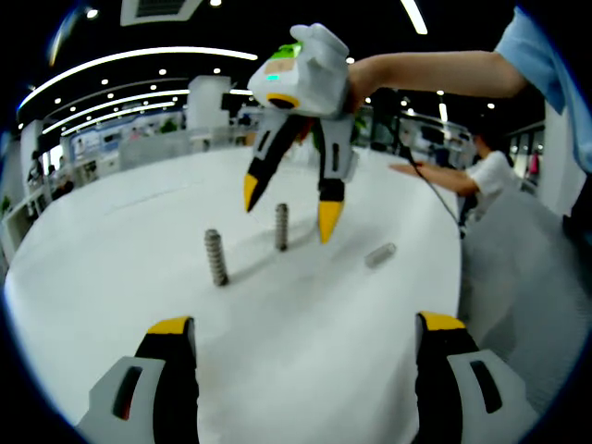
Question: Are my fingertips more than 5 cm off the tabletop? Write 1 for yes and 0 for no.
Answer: 0.

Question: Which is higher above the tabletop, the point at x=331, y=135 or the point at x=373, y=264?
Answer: It's the point at x=331, y=135.

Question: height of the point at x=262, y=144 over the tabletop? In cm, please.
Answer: Its height is 12.0 cm.

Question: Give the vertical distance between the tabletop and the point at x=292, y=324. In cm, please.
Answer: It's 0.0 cm up.

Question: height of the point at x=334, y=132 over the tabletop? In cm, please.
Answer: Its height is 13.8 cm.

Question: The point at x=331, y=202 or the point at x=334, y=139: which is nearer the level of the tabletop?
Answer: The point at x=331, y=202 is lower.

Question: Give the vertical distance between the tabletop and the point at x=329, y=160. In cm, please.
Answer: It's 11.2 cm up.

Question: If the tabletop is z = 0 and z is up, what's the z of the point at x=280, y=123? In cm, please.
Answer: It's 14.3 cm up.

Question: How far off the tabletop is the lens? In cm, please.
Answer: It's 14.1 cm up.

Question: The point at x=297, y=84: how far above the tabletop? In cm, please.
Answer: It's 17.2 cm up.

